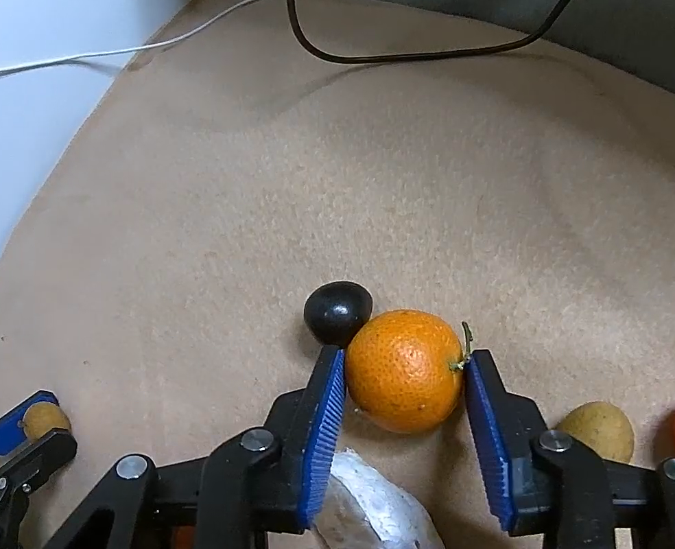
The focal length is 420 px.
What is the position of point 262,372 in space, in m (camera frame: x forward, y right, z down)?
(0.154, -0.029, 0.036)

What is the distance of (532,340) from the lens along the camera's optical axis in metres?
0.124

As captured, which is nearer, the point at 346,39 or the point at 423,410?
the point at 423,410

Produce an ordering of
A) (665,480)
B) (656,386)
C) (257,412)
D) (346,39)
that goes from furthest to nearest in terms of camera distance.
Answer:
(346,39) → (257,412) → (656,386) → (665,480)

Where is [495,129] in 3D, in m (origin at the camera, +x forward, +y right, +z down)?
(0.156, 0.063, -0.059)

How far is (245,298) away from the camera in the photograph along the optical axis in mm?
168

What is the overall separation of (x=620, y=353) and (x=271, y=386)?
0.121m

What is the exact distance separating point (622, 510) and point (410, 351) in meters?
0.066

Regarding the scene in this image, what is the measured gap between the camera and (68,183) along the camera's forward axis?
0.258 metres

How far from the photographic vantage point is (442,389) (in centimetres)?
10.7

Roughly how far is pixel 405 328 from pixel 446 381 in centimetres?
1.8

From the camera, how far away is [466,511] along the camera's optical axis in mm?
112

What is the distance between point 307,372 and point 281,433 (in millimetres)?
60

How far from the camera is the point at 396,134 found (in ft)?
0.564

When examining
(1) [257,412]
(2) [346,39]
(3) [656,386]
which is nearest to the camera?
(3) [656,386]

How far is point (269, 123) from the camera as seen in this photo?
0.661ft

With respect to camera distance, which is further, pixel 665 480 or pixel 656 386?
pixel 656 386

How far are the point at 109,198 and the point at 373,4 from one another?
0.650 feet

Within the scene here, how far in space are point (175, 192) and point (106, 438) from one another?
0.128 meters

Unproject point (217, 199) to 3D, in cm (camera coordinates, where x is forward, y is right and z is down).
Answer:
(19.4, -5.8, -3.5)

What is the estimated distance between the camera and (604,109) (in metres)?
0.141

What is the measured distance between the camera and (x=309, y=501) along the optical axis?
7.1cm

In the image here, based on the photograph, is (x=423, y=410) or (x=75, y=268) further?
(x=75, y=268)
